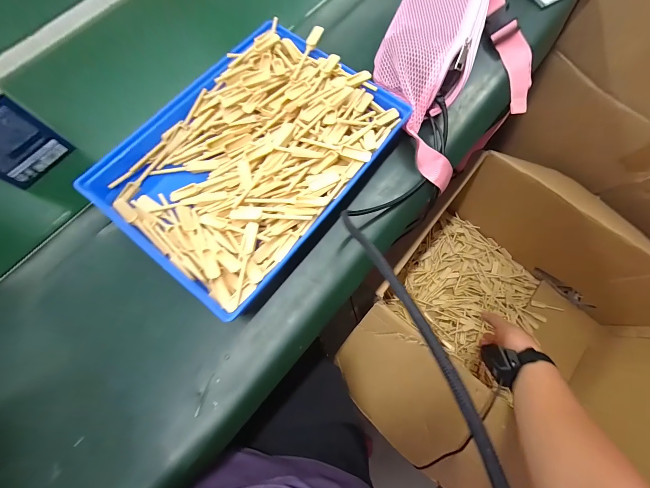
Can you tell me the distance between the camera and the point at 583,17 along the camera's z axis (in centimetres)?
50.5

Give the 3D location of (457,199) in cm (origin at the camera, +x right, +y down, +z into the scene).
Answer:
(35.2, -12.0, 74.9)

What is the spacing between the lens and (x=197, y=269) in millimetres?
297

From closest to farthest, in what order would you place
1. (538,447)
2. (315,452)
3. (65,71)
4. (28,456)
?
1. (28,456)
2. (538,447)
3. (315,452)
4. (65,71)

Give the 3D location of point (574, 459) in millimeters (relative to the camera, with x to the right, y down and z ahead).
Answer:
(261, 225, 294)

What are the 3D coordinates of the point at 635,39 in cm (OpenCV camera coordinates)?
(53.3, -35.2, 48.3)

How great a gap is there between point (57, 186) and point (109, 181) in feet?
0.42

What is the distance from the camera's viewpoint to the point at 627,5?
1.503ft

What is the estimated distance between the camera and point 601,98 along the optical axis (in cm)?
56.0

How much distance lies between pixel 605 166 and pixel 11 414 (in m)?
1.05

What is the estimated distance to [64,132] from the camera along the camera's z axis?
0.47m

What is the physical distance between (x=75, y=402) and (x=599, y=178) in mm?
998

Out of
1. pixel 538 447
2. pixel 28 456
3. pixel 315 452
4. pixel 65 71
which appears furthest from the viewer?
pixel 65 71

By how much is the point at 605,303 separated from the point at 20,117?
1121 millimetres

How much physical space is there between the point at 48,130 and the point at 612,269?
1014 millimetres

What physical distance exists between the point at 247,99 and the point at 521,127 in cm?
70.2

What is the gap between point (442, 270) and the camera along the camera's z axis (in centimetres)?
74.1

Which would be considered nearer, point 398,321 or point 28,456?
point 28,456

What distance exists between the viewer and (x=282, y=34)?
14.70 inches

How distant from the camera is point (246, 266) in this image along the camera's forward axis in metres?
0.29

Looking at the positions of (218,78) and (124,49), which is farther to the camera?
(124,49)

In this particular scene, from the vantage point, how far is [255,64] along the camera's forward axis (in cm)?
36.5

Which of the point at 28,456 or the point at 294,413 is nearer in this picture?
the point at 28,456
